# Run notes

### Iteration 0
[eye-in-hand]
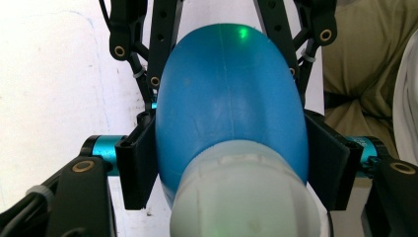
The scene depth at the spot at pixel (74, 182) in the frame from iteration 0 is 6.2 cm.
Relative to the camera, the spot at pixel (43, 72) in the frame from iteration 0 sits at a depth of 29.6 cm.

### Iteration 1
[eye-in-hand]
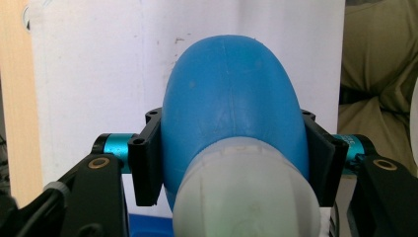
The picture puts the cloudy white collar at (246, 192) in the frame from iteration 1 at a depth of 5.5 cm.
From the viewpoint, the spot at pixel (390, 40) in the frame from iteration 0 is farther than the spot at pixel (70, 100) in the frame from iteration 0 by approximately 6.6 cm.
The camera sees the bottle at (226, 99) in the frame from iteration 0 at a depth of 6.4 cm.
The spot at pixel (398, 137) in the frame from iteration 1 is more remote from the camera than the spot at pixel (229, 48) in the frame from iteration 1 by 29.9 cm.
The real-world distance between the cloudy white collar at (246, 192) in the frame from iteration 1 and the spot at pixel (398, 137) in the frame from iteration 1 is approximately 48.8 cm.
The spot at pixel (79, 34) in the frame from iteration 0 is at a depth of 28.8 cm.
